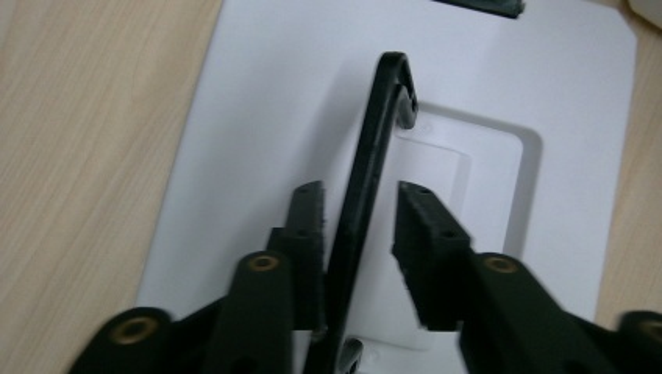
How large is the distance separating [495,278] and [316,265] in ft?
0.12

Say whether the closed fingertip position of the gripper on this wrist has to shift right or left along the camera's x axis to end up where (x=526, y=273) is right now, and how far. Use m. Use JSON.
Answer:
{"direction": "right", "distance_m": 0.029}

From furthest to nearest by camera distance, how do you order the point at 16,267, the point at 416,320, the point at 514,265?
1. the point at 16,267
2. the point at 416,320
3. the point at 514,265

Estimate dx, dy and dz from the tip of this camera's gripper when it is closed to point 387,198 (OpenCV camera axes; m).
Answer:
(0.013, -0.003, 0.022)

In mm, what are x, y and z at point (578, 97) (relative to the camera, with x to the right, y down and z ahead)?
(101, -37, 137)

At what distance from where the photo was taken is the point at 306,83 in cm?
13.7

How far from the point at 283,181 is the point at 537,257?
10.5 cm

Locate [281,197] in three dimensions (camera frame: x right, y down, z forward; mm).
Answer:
(-19, 4, 133)

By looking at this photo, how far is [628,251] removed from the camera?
16.1 cm

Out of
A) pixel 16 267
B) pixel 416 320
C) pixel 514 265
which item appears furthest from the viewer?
pixel 16 267

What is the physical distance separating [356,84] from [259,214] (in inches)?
2.54

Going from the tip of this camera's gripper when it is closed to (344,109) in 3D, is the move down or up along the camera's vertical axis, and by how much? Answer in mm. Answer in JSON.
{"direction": "up", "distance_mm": 39}

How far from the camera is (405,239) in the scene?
0.305 ft

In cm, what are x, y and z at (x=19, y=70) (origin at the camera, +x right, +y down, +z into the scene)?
(-15.4, -5.8, 16.6)

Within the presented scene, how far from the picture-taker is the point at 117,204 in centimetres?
16.1

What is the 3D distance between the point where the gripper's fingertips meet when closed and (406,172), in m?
0.03

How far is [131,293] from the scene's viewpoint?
0.16m

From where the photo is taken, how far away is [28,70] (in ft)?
0.55

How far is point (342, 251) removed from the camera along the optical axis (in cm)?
7.5

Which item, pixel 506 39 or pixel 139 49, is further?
pixel 139 49

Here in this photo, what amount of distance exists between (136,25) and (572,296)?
231mm

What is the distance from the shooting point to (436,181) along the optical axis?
138mm

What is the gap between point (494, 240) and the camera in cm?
13.6

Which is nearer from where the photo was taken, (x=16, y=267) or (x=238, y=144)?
(x=238, y=144)

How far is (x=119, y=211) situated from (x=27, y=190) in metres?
0.05

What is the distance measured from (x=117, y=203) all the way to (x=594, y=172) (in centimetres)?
21.0

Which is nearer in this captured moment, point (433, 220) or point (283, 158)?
point (433, 220)
